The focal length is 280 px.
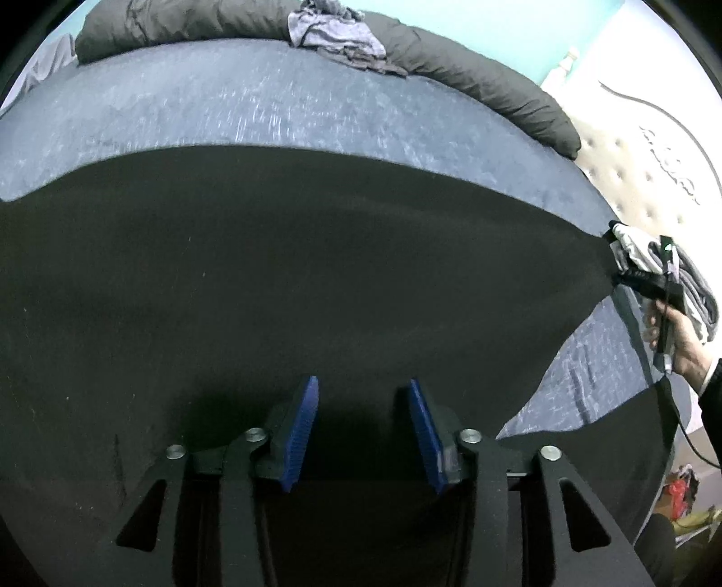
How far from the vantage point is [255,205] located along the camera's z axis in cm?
13.7

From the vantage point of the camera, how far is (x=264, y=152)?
6.14 inches

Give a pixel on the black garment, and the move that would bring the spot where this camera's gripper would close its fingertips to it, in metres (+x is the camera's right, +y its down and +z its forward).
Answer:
(293, 280), offset (-0.031, -0.047, -0.002)

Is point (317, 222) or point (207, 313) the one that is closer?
point (207, 313)

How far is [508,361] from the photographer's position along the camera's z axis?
166 mm

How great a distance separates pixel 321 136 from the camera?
214 mm

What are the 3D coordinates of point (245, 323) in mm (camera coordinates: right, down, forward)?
(-49, 7, 112)

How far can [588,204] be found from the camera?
616 millimetres

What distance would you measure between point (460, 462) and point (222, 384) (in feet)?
0.30

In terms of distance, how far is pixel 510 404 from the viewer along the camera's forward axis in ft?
0.51

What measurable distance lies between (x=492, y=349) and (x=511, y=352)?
2.1 cm

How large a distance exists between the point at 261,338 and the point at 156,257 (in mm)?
67

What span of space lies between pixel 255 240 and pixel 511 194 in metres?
0.35

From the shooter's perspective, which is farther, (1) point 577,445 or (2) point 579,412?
(2) point 579,412

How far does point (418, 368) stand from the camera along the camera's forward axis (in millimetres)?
136

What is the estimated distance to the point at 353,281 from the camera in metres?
0.14

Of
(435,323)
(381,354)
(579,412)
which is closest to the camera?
(381,354)

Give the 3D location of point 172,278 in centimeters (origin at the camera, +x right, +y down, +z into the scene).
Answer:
(-8.5, -1.3, 10.5)
